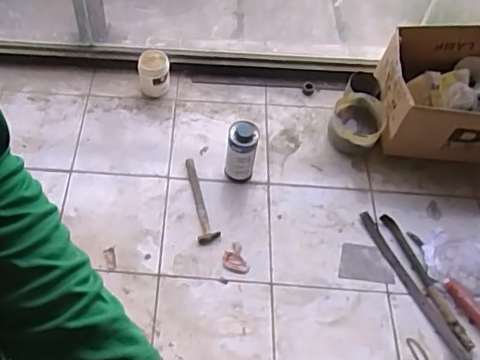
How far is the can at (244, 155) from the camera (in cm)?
158.7
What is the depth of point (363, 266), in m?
1.47
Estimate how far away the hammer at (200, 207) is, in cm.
160.8
